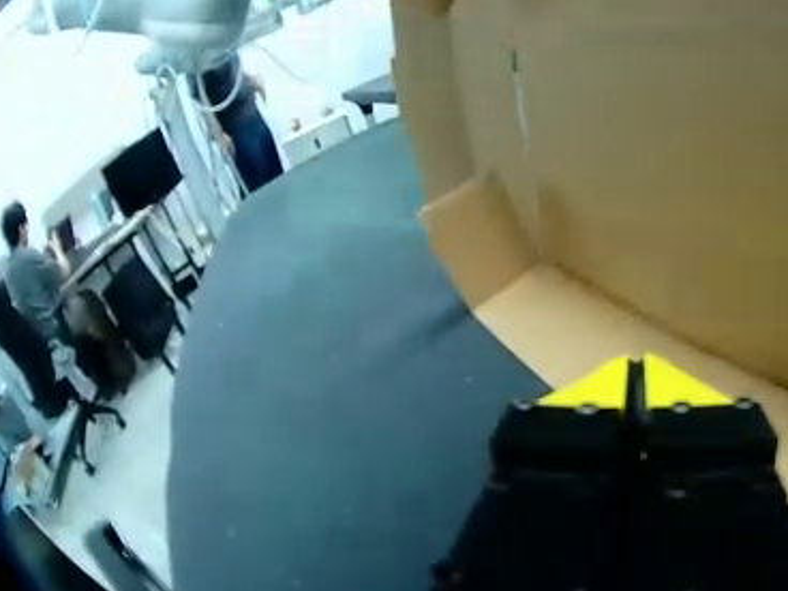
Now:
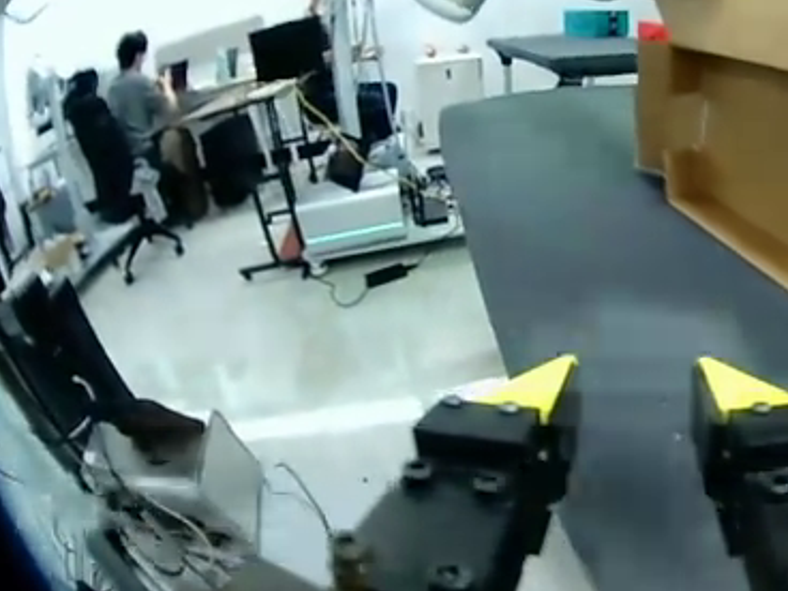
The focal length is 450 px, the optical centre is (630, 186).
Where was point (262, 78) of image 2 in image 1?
[126, 214]
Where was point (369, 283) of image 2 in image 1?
hidden
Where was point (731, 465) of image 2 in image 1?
on the gripper
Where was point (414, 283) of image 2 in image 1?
hidden
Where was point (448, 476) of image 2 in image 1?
on the gripper
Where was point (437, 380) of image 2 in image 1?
hidden
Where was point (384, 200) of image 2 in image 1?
hidden
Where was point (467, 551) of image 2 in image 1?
on the gripper
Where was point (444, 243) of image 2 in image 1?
hidden
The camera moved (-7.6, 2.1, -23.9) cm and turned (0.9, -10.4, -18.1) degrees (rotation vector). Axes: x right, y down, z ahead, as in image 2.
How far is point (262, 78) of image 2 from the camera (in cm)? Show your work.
Match in image 1: (126, 214)
Lens distortion: too large to triangulate
Depth by eye: about 140.3 cm
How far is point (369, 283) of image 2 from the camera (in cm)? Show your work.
Match in image 1: hidden, so can't triangulate
Depth by eye: about 146.8 cm
